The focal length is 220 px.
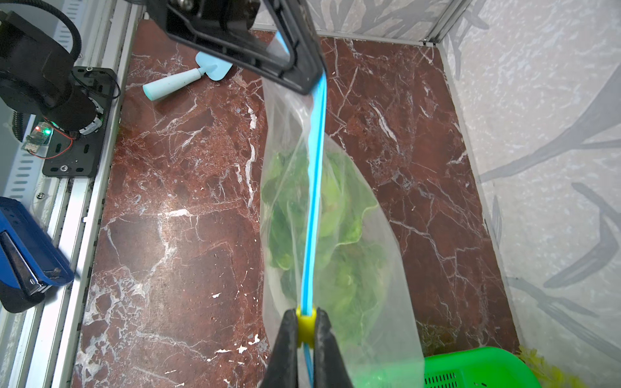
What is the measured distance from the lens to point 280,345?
0.073m

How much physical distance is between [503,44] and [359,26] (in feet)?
1.052

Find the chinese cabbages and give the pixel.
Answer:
[336,234]

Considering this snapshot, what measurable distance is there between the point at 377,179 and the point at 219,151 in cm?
30.8

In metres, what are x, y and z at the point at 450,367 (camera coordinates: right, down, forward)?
(0.183, 0.199, 0.271)

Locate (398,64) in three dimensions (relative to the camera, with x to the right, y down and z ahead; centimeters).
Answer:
(22.8, -29.4, 52.3)

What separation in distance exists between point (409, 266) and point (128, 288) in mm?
461

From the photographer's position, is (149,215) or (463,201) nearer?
(149,215)

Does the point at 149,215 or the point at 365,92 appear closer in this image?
the point at 149,215

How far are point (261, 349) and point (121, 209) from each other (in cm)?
30.5

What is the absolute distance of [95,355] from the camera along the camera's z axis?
299 millimetres

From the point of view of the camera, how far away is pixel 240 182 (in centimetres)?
39.3

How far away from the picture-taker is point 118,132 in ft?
1.259

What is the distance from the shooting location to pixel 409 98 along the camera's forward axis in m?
0.502

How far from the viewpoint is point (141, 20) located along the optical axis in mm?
452

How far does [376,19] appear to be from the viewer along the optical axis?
1.857ft

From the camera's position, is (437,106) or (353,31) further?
(353,31)

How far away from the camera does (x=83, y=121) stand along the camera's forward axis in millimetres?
350
